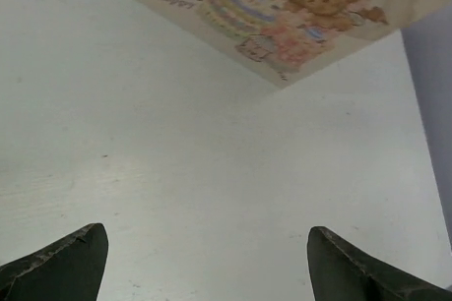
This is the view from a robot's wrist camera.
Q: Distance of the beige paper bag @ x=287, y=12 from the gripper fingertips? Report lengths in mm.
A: about 289 millimetres
